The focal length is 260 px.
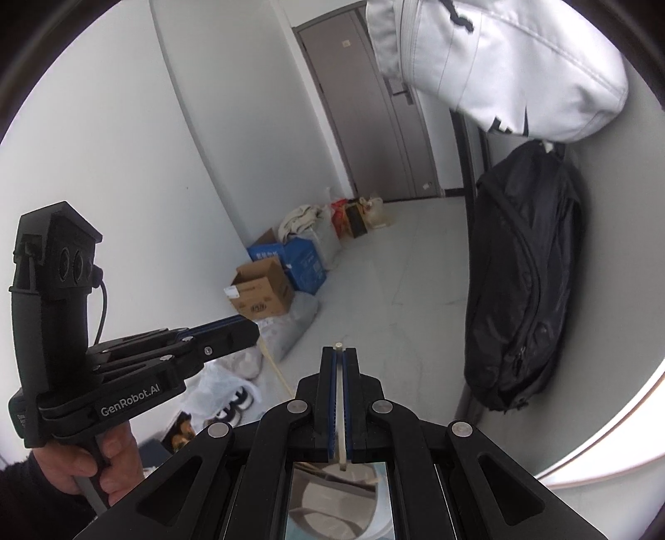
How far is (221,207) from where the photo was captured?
117.6cm

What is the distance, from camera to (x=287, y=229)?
4.708 feet

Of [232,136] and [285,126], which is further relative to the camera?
[285,126]

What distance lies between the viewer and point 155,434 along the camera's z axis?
2.547ft

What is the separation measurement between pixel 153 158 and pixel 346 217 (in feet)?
4.476

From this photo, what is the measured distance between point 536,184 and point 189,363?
1.171ft

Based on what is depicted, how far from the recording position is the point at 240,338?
0.154 metres

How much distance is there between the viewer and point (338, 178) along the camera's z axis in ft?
7.688

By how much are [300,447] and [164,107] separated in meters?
1.416

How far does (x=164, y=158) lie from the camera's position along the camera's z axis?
2.773 feet

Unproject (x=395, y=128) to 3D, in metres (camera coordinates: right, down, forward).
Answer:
(0.482, -1.389, 1.880)

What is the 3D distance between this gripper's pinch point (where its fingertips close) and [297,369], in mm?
1009

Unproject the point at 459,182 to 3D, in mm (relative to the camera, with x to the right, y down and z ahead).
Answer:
(1060, -945, 1977)

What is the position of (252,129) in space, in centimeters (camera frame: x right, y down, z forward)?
(-55.9, -101.2, 133.5)

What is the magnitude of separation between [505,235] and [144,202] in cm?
119.3

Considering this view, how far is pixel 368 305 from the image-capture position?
1.260 m

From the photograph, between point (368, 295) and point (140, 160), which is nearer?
point (140, 160)

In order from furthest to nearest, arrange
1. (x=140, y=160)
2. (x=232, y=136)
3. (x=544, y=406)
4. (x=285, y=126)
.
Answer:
(x=285, y=126) → (x=232, y=136) → (x=140, y=160) → (x=544, y=406)

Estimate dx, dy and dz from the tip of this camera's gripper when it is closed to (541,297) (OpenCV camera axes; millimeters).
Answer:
(220, -26, 89)

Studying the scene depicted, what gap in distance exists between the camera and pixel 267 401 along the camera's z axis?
960mm

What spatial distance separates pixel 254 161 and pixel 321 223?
0.585 m

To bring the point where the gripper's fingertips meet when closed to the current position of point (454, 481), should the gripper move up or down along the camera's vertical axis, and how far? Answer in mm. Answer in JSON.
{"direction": "down", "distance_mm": 17}

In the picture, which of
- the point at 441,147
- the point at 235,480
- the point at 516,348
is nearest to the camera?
the point at 235,480

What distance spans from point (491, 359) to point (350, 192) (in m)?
2.365

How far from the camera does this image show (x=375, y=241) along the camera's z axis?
177.7 centimetres

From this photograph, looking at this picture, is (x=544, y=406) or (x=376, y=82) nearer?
(x=544, y=406)

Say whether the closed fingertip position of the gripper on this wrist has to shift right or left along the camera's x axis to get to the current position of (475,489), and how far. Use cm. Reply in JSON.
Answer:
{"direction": "right", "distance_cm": 3.2}
